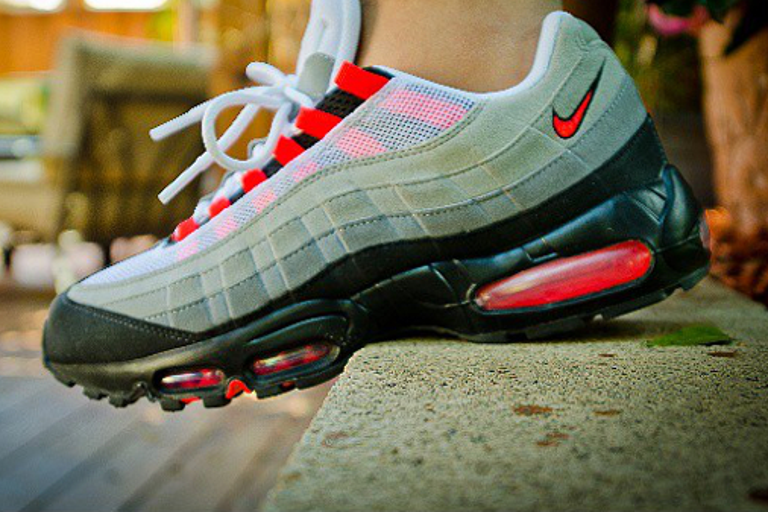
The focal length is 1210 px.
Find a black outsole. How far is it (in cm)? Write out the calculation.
Position in the image: (427, 307)
Edges: (67, 385), (700, 234)
Apparent size = √((700 − 67)² + (385 − 234)²) = 651 px
True size ≈ 27.8 cm
Depth = focal length × true size / apparent size = 1210 × 27.8 / 651 = 51.7 cm
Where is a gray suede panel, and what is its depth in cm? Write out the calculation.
Position in the image: (401, 190)
Edges: (78, 300), (633, 85)
Apparent size = √((633 − 78)² + (300 − 85)²) = 595 px
True size ≈ 25.5 cm
Depth = focal length × true size / apparent size = 1210 × 25.5 / 595 = 51.9 cm
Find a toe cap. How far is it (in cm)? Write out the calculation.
Position in the image: (102, 335)
Edges: (44, 330), (190, 342)
Apparent size = √((190 − 44)² + (342 − 330)²) = 146 px
True size ≈ 6.5 cm
Depth = focal length × true size / apparent size = 1210 × 6.5 / 146 = 53.9 cm
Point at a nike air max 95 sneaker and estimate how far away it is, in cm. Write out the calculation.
Position in the image: (390, 222)
Edges: (49, 322), (659, 145)
Apparent size = √((659 − 49)² + (322 − 145)²) = 635 px
True size ≈ 27.3 cm
Depth = focal length × true size / apparent size = 1210 × 27.3 / 635 = 52.0 cm
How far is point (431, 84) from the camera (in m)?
0.522
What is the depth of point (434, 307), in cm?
52.2
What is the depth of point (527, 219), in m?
0.517
